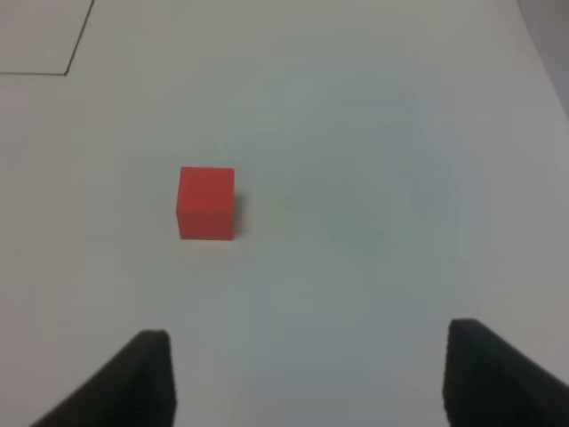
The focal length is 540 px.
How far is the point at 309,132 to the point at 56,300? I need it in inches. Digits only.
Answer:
10.0
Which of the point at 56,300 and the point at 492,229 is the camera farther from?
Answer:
point at 492,229
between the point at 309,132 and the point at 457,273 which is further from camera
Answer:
point at 309,132
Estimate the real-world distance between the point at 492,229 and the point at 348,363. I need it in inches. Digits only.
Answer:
6.8
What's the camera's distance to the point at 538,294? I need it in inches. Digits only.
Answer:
16.0
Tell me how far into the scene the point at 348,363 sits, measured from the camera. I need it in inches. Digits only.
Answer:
14.2
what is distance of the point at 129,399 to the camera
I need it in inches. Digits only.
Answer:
4.2
